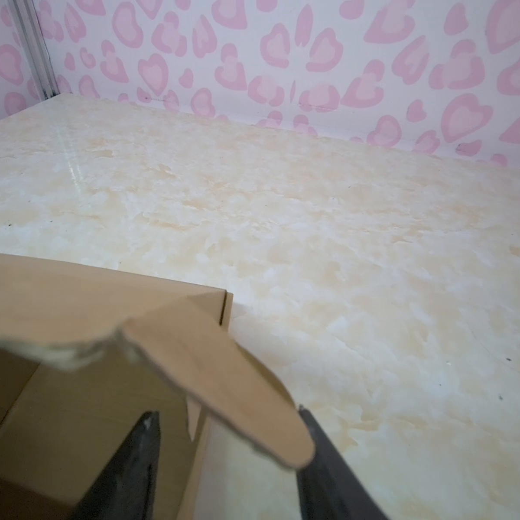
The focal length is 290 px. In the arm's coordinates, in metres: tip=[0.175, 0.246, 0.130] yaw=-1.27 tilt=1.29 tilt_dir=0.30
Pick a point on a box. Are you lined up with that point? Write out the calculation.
Box: at (25, 434)
Going straight down, the gripper lands at: (223, 507)
Offset right in the image: about -0.136 m
Offset up in the image: about 0.034 m
Image right, in the arm's axes = (cos(yaw), sin(yaw)) = (cos(-1.27), sin(-1.27)) = (0.296, -0.955)
Image up, in the arm's axes = (-sin(yaw), cos(yaw)) = (0.955, 0.296)
Move = offset right * image right + offset up * image up = -0.136 * (0.296, -0.955) + 0.034 * (0.955, 0.296) = (-0.008, 0.140) m
Target = tip + move = (0.175, 0.246) + (-0.008, 0.140) = (0.167, 0.386) m
Distance to move = sqrt((-0.008)^2 + 0.140^2) = 0.140 m
Lined up (within 0.02 m)? 0.140 >= 0.02, so no
